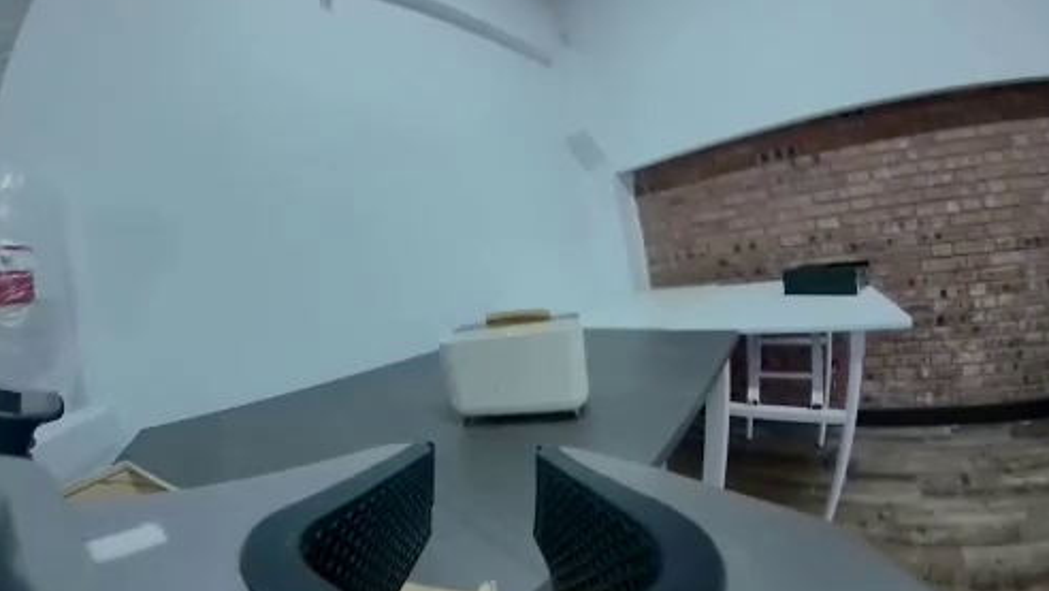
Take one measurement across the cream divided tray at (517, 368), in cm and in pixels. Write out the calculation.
True span ~ 18.9 cm
Edge pixels: (445, 368), (585, 359)
Span in the image = sqrt((585 - 445)**2 + (368 - 359)**2) = 140 px
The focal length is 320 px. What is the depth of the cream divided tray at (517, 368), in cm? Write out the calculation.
Distance = focal length * true span / span in the image = 320 * 18.9 / 140 = 43.2 cm
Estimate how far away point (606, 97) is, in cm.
151.8
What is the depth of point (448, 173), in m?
1.09
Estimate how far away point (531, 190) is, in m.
1.37
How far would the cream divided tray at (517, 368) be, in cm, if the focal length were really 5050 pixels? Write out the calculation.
Distance = focal length * true span / span in the image = 5050 * 18.9 / 140 = 681.8 cm
